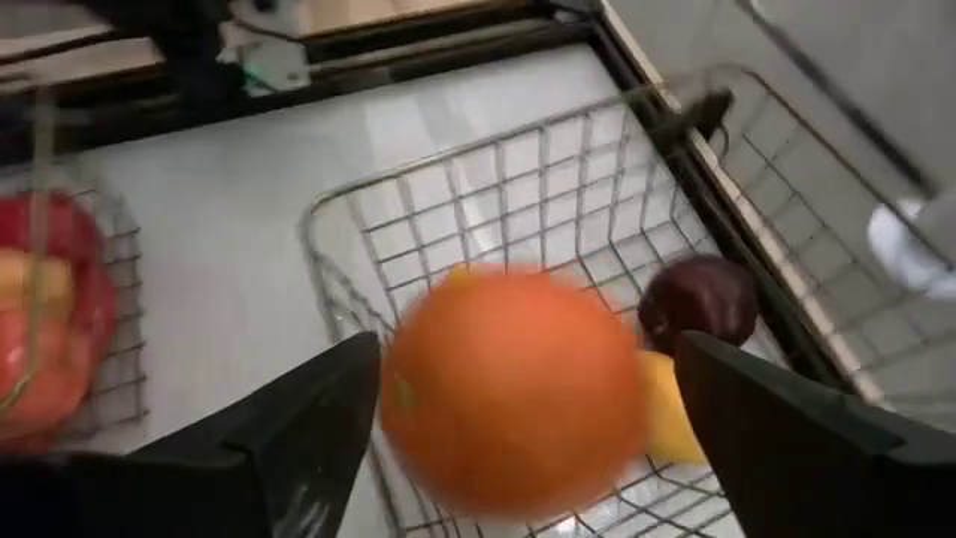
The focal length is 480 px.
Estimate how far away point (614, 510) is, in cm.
29.6
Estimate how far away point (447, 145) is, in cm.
45.5
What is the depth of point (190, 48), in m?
0.388
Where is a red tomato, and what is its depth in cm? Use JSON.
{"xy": [61, 398], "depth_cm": 27.3}
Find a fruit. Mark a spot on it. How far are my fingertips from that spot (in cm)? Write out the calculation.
Where the fingertips would meet: at (527, 353), depth ≈ 10.9 cm
Fruit: at (698, 298), depth ≈ 29.3 cm
Forward = object depth - fingertip depth = 29.3 - 10.9 = 18.4 cm
Right of the fingertips ≈ 12.2 cm
Down from the fingertips ≈ -0.2 cm
Straight-line distance = sqrt(forward^2 + right^2 + down^2) = sqrt(18.4^2 + 12.2^2 + (-0.2)^2) = 22.1 cm
